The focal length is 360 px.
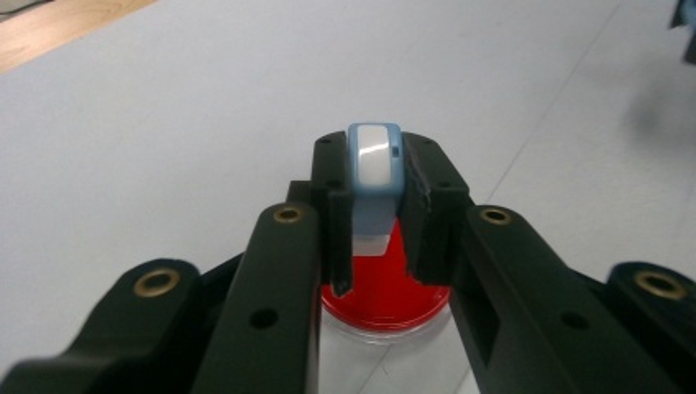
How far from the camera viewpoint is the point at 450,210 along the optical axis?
8.4 centimetres

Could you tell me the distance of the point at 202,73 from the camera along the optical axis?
24.6 cm

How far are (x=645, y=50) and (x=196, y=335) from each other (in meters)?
0.381

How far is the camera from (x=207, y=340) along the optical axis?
0.215ft

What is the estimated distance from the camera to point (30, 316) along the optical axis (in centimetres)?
15.4

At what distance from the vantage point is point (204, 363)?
46mm

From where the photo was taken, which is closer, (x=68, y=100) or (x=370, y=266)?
(x=370, y=266)

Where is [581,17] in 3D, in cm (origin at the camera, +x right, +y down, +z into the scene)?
(20.8, -15.8, 31.1)

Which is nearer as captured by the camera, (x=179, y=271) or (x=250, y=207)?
(x=179, y=271)

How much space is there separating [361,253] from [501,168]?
0.126 meters

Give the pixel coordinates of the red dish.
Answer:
(386,291)

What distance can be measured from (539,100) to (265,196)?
0.200m

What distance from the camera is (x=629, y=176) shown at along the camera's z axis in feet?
0.705

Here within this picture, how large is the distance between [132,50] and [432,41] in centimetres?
22.6

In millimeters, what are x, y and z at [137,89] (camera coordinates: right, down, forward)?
(-138, -71, 233)

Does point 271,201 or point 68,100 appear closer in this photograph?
point 271,201

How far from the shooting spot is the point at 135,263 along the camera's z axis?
169 millimetres

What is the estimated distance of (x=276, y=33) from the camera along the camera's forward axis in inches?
10.87
